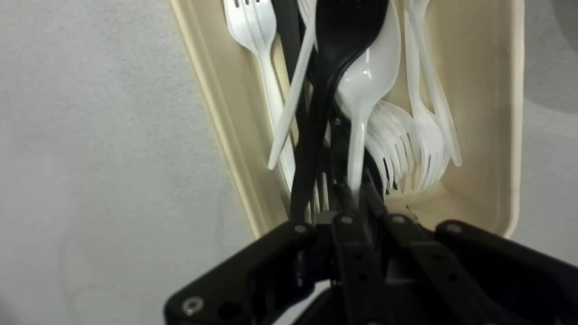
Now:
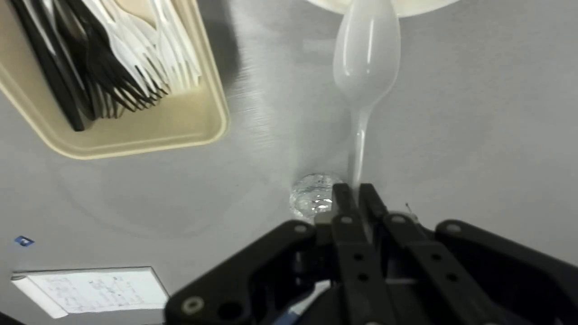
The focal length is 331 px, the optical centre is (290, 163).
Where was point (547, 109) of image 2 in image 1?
out of view
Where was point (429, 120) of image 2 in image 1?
out of view
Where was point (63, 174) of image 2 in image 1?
hidden
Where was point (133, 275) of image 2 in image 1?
out of view
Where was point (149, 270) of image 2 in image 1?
out of view
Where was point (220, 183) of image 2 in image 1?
hidden
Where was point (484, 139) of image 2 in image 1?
out of view
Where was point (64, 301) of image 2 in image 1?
out of view
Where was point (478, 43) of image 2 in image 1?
out of view
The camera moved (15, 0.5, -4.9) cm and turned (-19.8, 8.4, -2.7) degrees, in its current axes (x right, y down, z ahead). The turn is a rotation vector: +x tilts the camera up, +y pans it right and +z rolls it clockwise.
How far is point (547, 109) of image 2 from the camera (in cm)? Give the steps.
Same point in image 1: out of view, so can't triangulate
Estimated depth ≈ 30.7 cm
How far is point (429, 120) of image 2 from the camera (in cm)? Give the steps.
Same point in image 1: out of view, so can't triangulate
Estimated depth ≈ 31.4 cm
